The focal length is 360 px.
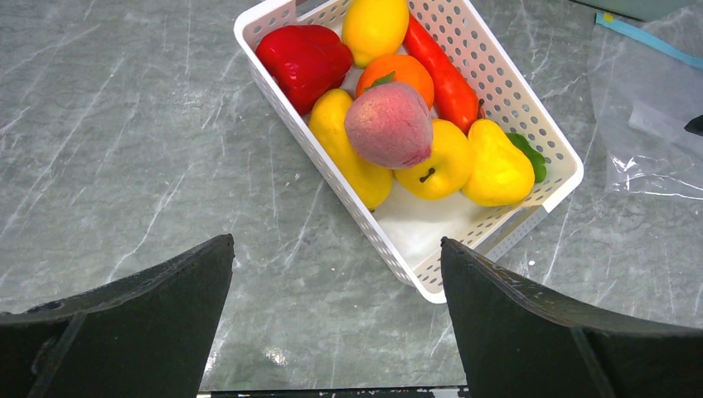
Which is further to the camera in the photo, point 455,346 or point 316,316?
point 455,346

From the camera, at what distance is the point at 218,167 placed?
1.166 feet

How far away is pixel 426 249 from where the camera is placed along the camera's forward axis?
15.24 inches

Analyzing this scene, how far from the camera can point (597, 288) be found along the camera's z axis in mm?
429

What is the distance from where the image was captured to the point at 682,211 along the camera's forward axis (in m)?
0.470

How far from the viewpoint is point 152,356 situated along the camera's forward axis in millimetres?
89

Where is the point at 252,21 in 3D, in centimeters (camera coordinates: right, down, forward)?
(-8.2, -14.9, 29.6)

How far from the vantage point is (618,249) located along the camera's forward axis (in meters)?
0.442

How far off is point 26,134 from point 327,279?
0.311 metres

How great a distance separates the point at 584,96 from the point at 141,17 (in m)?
0.528

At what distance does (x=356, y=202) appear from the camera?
29.5 cm

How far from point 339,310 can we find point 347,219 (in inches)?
3.67

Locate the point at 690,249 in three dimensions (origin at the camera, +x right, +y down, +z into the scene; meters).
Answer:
(0.446, 0.063, 0.465)

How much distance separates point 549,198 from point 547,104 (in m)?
0.176

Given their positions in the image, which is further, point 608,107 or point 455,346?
point 608,107

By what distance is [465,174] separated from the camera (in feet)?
1.108

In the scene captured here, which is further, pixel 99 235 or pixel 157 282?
pixel 99 235

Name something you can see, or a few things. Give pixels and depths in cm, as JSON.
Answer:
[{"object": "long red chili", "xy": [443, 70], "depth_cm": 37.9}, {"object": "lemon", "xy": [375, 25], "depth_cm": 34.5}, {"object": "red pepper", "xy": [304, 55], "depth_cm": 31.5}]
